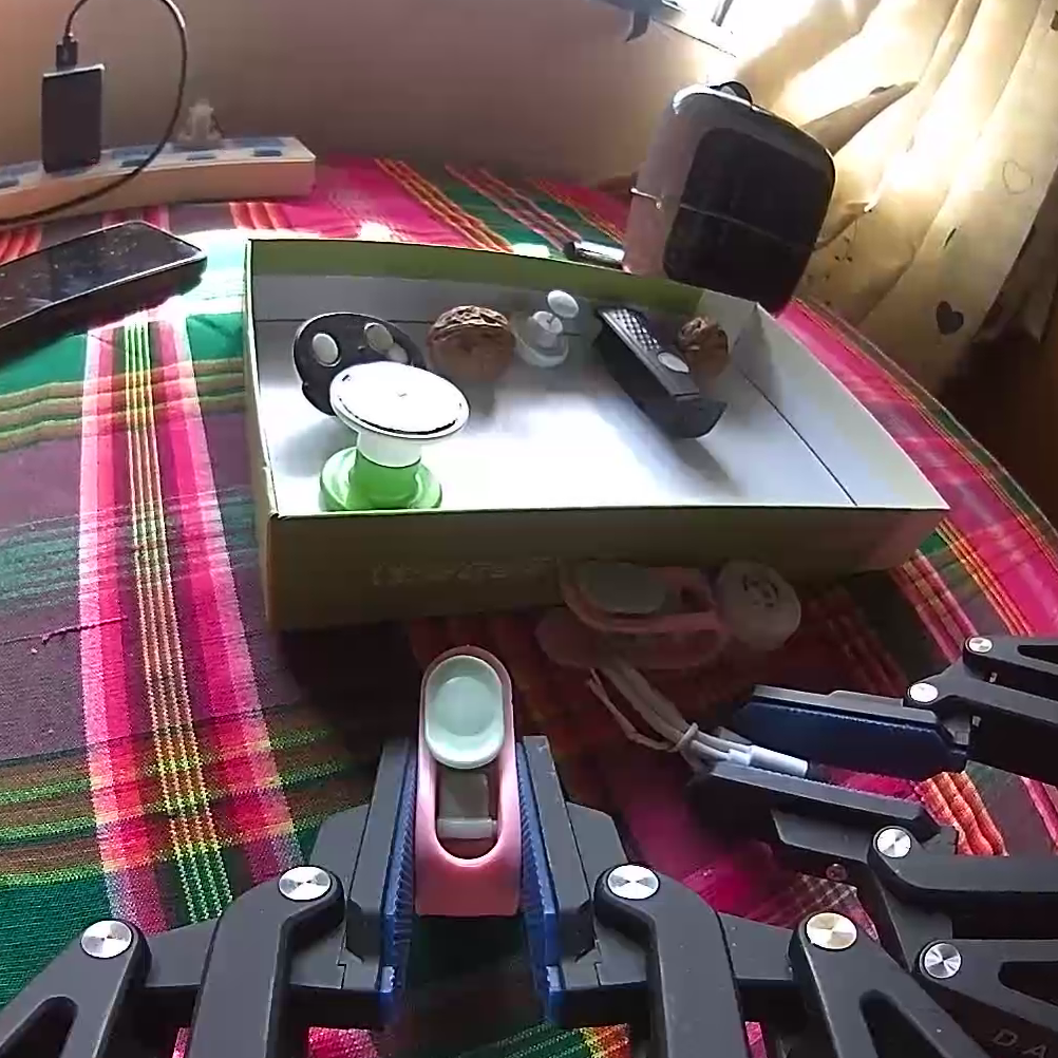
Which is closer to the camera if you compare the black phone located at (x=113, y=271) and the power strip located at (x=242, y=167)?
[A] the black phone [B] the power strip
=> [A]
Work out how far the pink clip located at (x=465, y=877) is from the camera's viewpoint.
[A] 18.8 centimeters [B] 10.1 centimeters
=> [B]
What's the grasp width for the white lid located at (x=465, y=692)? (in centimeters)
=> 1.4 centimeters
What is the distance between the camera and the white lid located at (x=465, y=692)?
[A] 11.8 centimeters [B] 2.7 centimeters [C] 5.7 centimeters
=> [A]
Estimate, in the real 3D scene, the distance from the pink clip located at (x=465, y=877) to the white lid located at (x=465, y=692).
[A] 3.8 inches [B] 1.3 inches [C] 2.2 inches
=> [B]
